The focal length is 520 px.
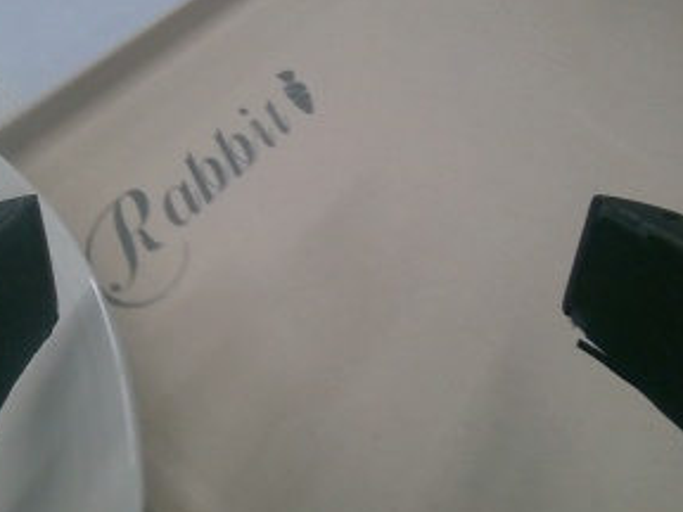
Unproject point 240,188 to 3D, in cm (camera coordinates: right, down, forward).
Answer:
(-3.2, -2.2, 16.2)

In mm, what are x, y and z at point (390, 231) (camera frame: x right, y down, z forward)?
(15, -8, 167)

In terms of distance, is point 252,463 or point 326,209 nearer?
point 252,463

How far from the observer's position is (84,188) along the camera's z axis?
0.487 ft

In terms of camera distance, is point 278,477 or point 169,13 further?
point 169,13

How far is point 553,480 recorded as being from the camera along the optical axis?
14.7 cm

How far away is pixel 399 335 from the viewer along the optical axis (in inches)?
6.05

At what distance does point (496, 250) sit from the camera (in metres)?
0.173

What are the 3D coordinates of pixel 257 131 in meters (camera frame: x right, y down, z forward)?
(-0.029, -0.042, 0.172)

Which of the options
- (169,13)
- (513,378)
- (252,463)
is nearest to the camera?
(252,463)

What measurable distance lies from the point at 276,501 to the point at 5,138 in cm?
13.3

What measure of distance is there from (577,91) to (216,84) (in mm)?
138

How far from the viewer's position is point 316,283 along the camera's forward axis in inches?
6.08

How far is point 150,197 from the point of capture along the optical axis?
15.3 centimetres

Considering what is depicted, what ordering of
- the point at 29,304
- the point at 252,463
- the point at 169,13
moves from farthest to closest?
the point at 169,13 → the point at 252,463 → the point at 29,304

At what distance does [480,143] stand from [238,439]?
0.425ft

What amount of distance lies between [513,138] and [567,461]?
0.108 meters

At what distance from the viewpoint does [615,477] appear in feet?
0.498

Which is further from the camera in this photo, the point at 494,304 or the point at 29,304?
the point at 494,304

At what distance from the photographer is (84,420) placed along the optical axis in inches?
3.77

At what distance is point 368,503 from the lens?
0.434 feet

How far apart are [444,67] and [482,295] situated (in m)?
0.091

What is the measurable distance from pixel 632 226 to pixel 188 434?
106 millimetres
